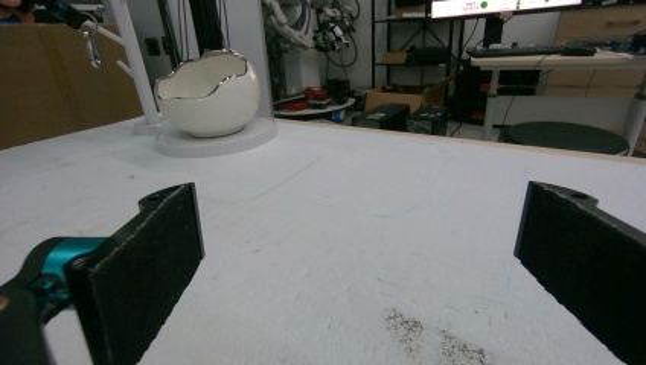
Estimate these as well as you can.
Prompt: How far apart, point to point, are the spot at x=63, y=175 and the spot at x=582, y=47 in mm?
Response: 1503 millimeters

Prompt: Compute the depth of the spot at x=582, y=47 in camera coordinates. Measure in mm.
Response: 1146 millimeters

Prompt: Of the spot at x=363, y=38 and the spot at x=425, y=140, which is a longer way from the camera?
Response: the spot at x=363, y=38

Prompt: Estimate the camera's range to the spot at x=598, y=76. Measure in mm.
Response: 1777 millimeters

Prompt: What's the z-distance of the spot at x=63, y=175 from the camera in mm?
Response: 383 millimeters

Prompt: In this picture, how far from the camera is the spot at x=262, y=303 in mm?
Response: 180 millimeters

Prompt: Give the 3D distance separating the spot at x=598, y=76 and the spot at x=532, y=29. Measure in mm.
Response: 712 millimeters

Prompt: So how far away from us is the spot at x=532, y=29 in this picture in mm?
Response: 2289 millimeters

